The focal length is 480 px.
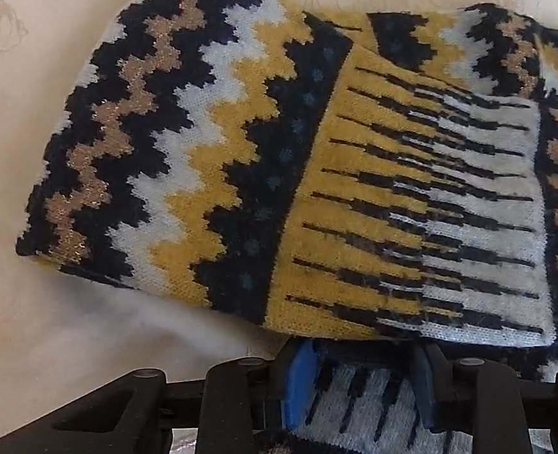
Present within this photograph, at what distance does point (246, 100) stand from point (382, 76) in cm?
5.5

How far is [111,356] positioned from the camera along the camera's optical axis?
0.423 feet

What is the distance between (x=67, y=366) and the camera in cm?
12.4

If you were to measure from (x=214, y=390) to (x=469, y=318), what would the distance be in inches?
3.10

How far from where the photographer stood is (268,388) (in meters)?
0.10

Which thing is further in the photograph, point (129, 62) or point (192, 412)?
point (129, 62)

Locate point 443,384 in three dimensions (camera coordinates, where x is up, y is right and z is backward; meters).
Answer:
(-0.034, 0.035, -0.094)

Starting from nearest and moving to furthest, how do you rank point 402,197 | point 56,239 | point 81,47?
1. point 56,239
2. point 402,197
3. point 81,47

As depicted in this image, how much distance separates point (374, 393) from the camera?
127 mm

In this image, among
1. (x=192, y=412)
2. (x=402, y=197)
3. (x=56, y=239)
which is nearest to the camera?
(x=192, y=412)

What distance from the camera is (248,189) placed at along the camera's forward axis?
0.14 metres

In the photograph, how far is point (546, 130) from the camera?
0.16 metres

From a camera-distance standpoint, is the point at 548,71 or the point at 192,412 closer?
the point at 192,412

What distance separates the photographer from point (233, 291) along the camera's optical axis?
130mm

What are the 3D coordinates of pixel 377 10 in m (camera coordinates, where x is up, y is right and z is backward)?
(0.097, 0.041, -0.195)

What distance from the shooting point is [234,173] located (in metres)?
0.14

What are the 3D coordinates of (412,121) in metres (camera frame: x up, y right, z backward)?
(0.037, 0.046, -0.160)

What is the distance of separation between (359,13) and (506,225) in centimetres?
11.1

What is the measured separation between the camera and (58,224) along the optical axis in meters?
0.12

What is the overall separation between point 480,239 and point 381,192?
35 mm

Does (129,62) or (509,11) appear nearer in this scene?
(129,62)

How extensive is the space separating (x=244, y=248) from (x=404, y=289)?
47mm

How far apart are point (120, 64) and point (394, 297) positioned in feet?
0.36
